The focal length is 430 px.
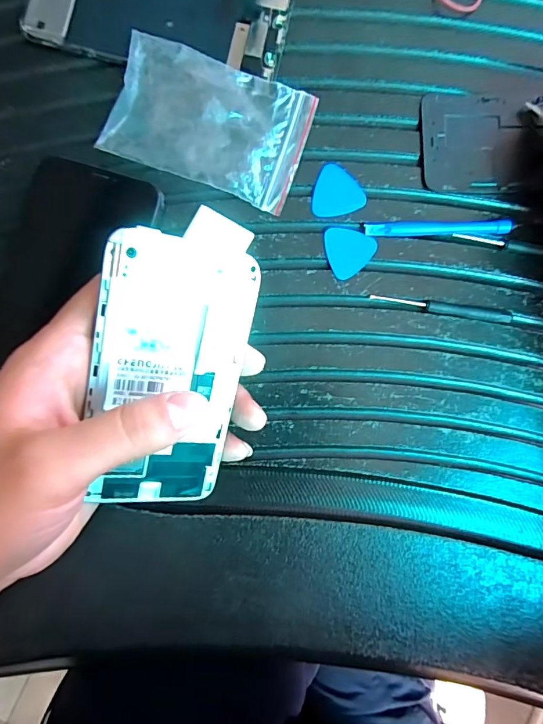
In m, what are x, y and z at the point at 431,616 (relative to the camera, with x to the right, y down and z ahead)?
(0.088, 0.140, 0.233)

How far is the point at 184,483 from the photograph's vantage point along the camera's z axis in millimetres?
204

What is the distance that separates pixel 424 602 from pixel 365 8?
0.347 metres

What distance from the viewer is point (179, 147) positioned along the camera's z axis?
0.246 metres

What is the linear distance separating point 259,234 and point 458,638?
0.251m

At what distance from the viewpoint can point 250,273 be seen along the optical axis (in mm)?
183

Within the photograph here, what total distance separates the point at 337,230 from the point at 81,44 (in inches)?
7.23

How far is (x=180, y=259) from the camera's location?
17.1 centimetres

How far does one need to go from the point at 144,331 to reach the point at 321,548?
152 millimetres

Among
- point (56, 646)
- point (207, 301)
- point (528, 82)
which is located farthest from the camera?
point (528, 82)

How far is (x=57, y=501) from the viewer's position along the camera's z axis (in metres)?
0.142

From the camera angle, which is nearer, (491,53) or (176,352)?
(176,352)

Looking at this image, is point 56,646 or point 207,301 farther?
point 56,646

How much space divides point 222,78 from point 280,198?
0.074 meters

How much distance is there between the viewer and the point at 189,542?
234mm

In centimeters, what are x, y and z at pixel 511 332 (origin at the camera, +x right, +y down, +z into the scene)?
(13.9, -1.7, 24.9)

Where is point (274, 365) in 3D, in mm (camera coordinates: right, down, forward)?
(2, 2, 246)

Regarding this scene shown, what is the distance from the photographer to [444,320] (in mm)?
249

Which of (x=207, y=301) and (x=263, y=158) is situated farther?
(x=263, y=158)

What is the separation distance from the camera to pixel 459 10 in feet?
0.865

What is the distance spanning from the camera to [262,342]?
0.248 m

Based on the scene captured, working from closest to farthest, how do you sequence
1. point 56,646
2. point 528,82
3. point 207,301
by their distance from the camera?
point 207,301 → point 56,646 → point 528,82

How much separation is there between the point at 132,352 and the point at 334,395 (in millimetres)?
117
